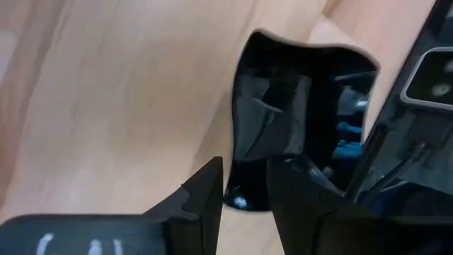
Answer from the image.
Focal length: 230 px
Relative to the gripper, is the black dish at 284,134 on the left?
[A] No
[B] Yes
[A] No
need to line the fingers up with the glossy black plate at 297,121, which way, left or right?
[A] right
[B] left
[A] right
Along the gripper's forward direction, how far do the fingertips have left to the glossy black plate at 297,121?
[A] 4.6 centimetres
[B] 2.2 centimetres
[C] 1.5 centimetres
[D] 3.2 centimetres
[D] 3.2 centimetres
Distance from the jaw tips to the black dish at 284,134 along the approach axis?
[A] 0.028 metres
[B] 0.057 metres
[A] 0.028 metres
